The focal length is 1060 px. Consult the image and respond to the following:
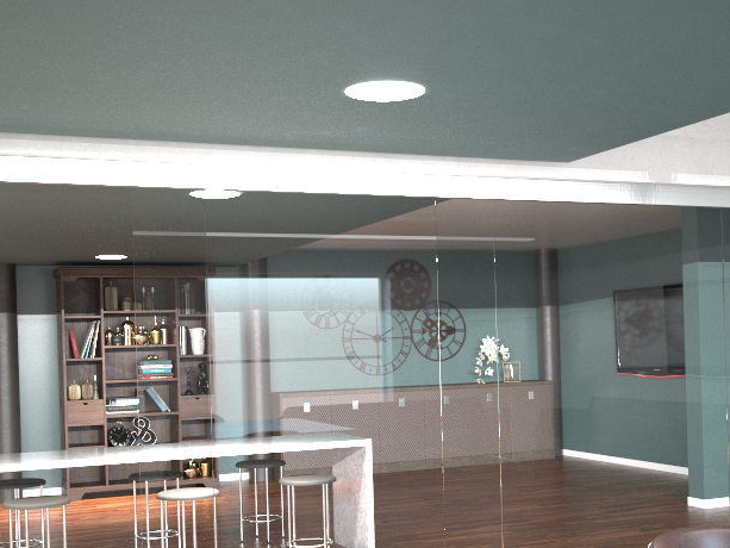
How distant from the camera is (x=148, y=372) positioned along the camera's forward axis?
4.08 metres

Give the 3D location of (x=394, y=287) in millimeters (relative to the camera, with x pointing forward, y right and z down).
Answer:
(4455, 127, 58)

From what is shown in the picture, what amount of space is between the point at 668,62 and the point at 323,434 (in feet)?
6.82

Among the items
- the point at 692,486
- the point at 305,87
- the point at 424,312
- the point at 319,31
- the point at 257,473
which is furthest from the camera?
the point at 692,486

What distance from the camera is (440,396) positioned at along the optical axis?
4.49 metres

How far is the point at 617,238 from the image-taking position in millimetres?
4877

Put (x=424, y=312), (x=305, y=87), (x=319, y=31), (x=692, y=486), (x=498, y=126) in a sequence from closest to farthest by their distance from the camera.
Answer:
(x=319, y=31) → (x=305, y=87) → (x=498, y=126) → (x=424, y=312) → (x=692, y=486)

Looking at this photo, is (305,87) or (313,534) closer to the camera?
(305,87)

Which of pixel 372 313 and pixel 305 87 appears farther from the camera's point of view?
pixel 372 313

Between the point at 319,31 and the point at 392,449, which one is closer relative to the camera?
the point at 319,31

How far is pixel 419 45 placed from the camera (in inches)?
111

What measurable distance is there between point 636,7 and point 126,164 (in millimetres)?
2208

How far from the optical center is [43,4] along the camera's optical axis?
2.45 meters

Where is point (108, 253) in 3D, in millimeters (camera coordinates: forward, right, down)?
(8523, -2010, -157)

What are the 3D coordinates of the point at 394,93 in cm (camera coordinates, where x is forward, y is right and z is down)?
(327, 9, -55)

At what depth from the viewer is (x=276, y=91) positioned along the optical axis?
328cm

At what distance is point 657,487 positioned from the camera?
4.87 metres

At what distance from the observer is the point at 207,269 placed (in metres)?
4.18

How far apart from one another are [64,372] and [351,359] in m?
5.38

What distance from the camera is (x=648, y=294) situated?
4.92 metres

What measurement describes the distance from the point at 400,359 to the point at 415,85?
5.04 feet

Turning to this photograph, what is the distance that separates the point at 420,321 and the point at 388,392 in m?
0.34

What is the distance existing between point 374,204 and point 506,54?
5.32 feet
